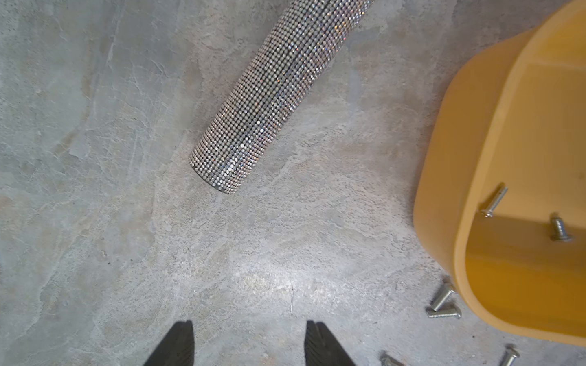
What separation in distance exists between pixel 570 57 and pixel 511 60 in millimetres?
99

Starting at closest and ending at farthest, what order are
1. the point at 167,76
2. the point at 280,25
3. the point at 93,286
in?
the point at 280,25 < the point at 167,76 < the point at 93,286

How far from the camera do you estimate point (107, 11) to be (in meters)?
0.16

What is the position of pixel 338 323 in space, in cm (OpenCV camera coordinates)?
(3.4, 10.7, 23.4)

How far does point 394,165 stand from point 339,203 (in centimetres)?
4.6

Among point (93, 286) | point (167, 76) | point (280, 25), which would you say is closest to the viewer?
point (280, 25)

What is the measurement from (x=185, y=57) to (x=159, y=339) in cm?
21.1

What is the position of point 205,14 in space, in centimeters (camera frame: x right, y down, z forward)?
(-5.8, -10.4, 17.0)

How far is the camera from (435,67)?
198 millimetres

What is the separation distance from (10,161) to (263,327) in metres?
0.23

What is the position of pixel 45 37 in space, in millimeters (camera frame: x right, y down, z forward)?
(-166, -92, 158)

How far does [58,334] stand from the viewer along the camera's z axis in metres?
0.20

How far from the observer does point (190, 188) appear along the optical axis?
19.4 centimetres

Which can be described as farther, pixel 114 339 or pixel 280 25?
pixel 114 339

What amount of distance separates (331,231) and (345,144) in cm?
6.2

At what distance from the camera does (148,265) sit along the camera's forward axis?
0.664 feet

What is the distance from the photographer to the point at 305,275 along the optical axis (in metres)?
0.22

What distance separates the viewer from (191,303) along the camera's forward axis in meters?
0.21

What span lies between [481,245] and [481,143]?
0.362ft

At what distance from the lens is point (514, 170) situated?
218mm

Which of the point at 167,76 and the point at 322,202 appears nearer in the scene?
the point at 167,76

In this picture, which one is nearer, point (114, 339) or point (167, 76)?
point (167, 76)

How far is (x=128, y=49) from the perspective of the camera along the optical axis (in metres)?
0.17
